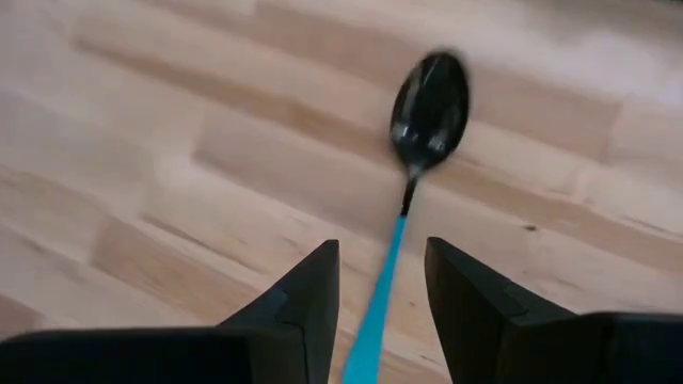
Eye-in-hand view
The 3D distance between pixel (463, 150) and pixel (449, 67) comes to 48 millimeters.
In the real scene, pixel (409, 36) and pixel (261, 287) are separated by 174 millimeters, point to point.
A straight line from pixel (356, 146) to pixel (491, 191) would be 80 millimeters long.
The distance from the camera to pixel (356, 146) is 207 millimeters.
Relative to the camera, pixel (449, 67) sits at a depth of 174 millimeters.
